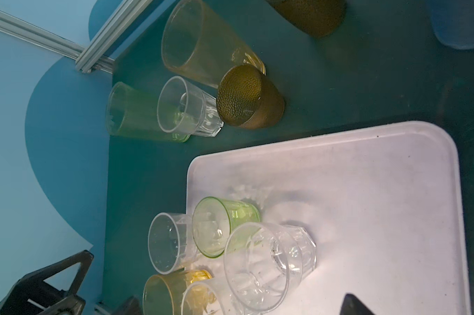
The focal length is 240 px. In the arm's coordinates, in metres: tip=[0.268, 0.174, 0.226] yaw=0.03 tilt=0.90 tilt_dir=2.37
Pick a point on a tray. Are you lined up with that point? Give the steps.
Tray: at (368, 186)
Where the gripper would land if lowered straight down: (366, 252)
Gap right in the picture ≈ 0.007 m
Gap up in the picture ≈ 0.067 m
Picture right, in the arm's axes = (cos(yaw), sin(yaw)) = (cos(0.03), sin(0.03)) = (1.000, 0.030)
Picture up, in the arm's axes = (-sin(yaw), cos(yaw)) = (-0.030, 1.000)
Move = gap right · picture right + gap up · picture up = 0.007 · (1.000, 0.030) + 0.067 · (-0.030, 1.000) = (0.005, 0.067) m
New position = tip + move = (0.268, 0.174) + (0.005, 0.067) = (0.273, 0.241) m
Distance to move = √(0.005² + 0.067²) = 0.067 m
Lined up (within 0.02 m)? 0.067 ≥ 0.02, so no
